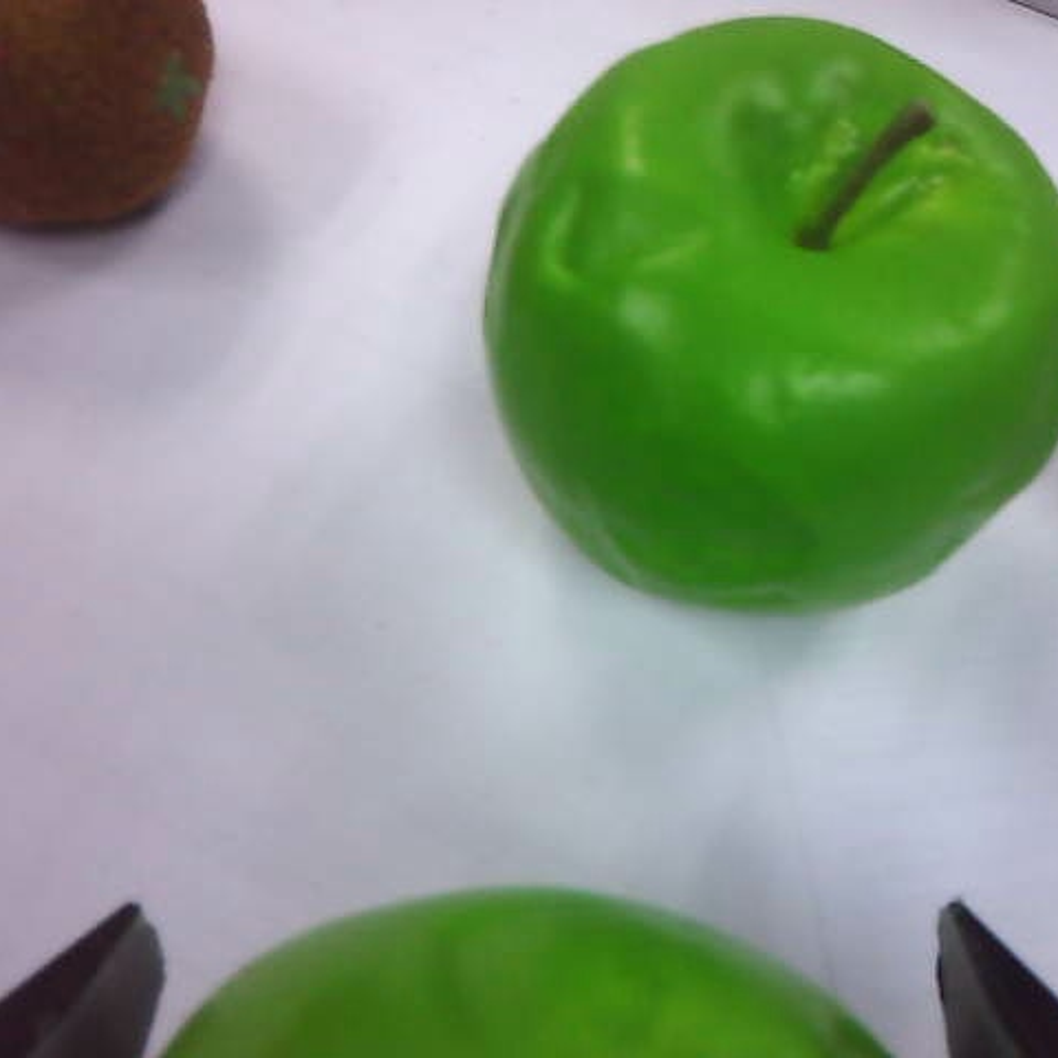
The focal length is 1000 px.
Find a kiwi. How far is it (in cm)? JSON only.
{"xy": [60, 104], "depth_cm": 15.4}
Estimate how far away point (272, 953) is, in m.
0.129
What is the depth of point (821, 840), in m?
0.150
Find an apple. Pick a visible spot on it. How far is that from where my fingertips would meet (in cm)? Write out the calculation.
Where the fingertips would meet: at (544, 916), depth ~ 9.6 cm
Apple: at (790, 296), depth ~ 10.8 cm
Ahead = object depth - fingertip depth = 10.8 - 9.6 = 1.2 cm
Right of the fingertips ~ 2.5 cm
Down from the fingertips ~ -6.2 cm
Total distance = sqrt(ahead**2 + right**2 + down**2) = sqrt(1.2**2 + 2.5**2 + (-6.2)**2) = 6.8 cm
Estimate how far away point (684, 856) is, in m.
0.147
